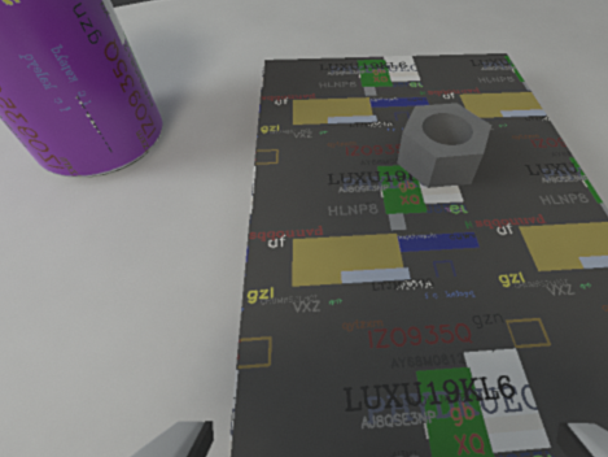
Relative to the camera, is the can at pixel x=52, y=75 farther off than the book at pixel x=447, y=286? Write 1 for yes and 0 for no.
1
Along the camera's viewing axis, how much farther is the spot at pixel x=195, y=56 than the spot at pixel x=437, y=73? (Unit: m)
About 0.069 metres
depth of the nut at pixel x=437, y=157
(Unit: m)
About 0.165 metres
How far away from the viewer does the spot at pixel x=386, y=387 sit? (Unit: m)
About 0.128 metres
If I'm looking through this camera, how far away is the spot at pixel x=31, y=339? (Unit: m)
About 0.175 metres
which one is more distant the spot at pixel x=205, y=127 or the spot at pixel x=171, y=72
The spot at pixel x=171, y=72
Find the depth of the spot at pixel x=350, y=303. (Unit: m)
About 0.148 metres
